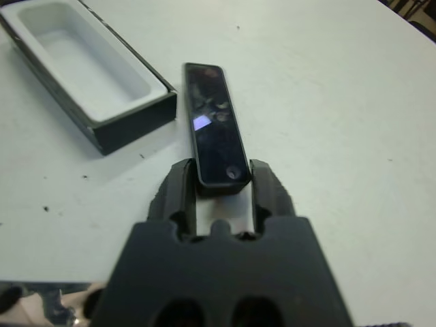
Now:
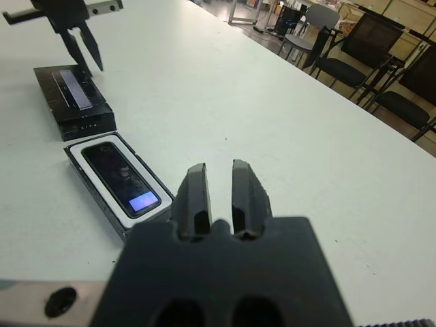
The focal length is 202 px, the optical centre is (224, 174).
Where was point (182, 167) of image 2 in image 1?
[179, 58]
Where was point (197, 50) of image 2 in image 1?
out of view
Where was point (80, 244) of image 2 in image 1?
[31, 151]
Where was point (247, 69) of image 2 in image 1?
out of view
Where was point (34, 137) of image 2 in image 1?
out of view
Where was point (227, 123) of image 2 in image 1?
[237, 8]
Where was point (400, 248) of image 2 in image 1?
out of view
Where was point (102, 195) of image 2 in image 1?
[52, 73]
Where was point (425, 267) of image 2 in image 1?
out of view
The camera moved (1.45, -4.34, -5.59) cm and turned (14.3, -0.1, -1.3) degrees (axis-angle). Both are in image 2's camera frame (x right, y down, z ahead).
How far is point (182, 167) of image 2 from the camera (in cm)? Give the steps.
Match in image 1: (179, 58)
Lens distortion: small
Corrected for the turn = (179, 58) rotated by (-14.3, 0.1, 1.3) degrees = (186, 117)
Shift in y = 117 - 167 = -50 px
Pixels from centre = 117 - 174 = -57 px
Depth = (focal length × move down - pixels from centre × move ahead) / shift = (202 × (-4.34) - (-57) × (-5.59)) / (-50) = (-876.68 - 318.63) / (-50) = -1195.31 / (-50) = 23.9 cm
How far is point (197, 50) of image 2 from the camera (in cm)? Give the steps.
Match in image 1: out of view, so can't triangulate
Estimated depth ≈ 48.4 cm
